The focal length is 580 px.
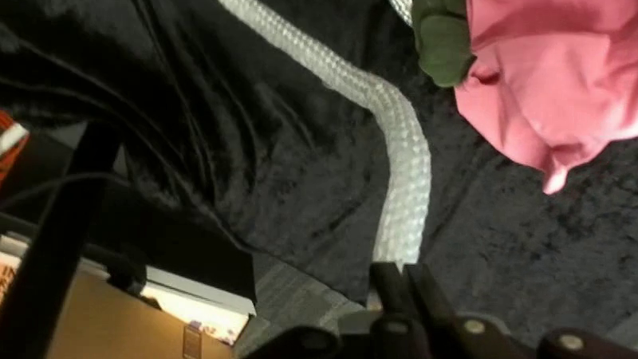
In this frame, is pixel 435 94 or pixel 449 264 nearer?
pixel 435 94

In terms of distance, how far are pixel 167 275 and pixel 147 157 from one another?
0.541m

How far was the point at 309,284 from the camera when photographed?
5.118 feet

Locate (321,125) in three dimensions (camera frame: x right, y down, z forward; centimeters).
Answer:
(0.2, -4.5, 50.0)

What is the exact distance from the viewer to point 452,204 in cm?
55.9

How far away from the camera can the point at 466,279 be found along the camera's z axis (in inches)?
23.98

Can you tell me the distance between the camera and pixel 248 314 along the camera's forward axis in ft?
3.245

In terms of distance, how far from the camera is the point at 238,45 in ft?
1.497

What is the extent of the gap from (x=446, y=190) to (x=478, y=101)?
0.140m

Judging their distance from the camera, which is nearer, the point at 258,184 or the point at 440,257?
the point at 258,184

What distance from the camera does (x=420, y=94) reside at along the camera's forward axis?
499mm

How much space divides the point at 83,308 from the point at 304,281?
79.6 centimetres

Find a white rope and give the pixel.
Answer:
[405, 134]

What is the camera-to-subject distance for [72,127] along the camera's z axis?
0.438 metres

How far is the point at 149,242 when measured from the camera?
0.985m

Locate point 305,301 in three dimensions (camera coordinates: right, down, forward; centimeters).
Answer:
(-3.6, 33.8, 159.0)

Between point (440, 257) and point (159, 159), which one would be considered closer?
point (159, 159)

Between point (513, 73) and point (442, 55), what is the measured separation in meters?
0.080
